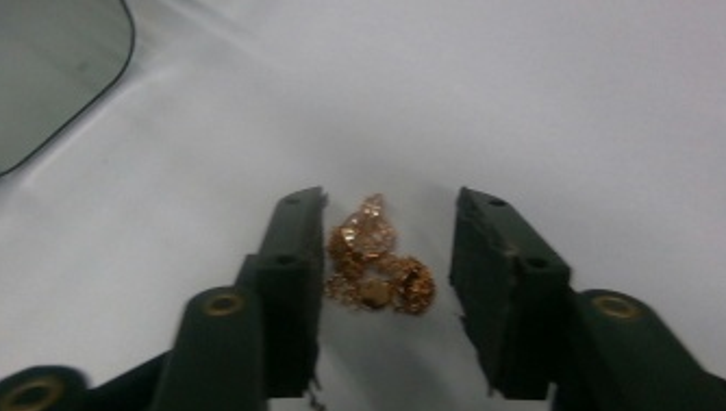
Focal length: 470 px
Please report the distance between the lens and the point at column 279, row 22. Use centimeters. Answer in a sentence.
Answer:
The point at column 279, row 22 has a depth from the camera of 14.5 cm.
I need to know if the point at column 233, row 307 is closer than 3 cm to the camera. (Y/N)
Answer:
N
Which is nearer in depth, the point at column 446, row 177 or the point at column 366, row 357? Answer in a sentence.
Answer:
Depth-wise, of the point at column 446, row 177 and the point at column 366, row 357, the nearer is the point at column 366, row 357.
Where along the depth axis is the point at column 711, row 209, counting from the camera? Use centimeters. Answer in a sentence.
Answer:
The range from the camera to the point at column 711, row 209 is 12.5 cm.
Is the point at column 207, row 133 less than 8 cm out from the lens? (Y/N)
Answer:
N
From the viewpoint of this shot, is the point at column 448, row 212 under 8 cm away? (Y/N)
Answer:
N
